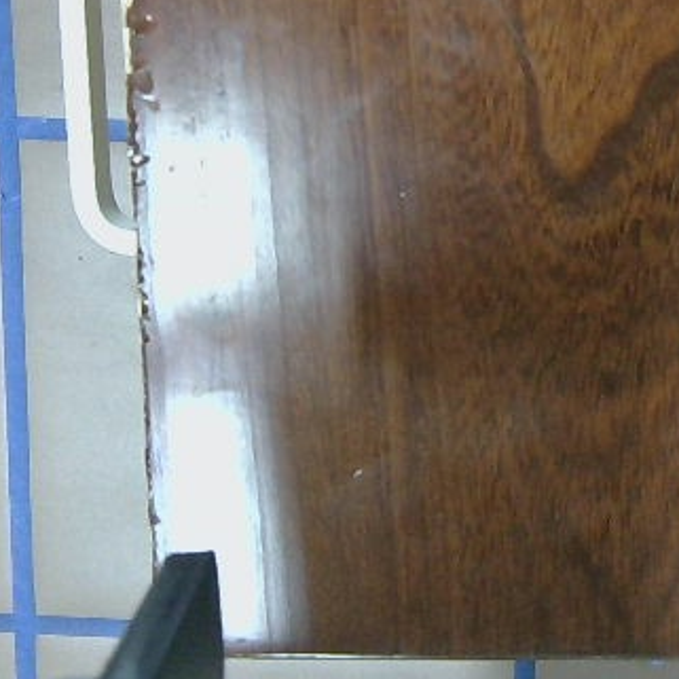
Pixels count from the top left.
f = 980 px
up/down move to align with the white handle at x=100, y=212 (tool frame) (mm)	up 44
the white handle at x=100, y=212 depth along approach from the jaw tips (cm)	12.7
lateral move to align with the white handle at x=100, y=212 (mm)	left 110
